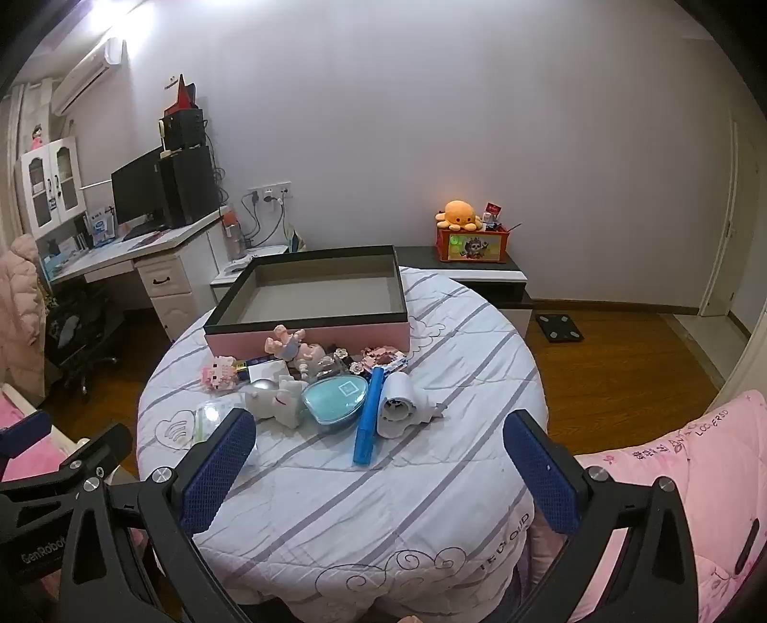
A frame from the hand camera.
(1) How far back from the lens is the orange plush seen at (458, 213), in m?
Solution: 1.203 meters
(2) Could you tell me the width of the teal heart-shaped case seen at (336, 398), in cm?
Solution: 6.7 centimeters
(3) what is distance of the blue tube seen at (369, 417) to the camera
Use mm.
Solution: 275 millimeters
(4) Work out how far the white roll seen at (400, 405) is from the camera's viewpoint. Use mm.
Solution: 289 millimeters
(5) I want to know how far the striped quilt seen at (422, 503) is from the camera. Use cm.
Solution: 21.9 centimeters
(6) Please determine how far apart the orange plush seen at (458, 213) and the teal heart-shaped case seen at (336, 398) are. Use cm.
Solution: 115.0 centimeters
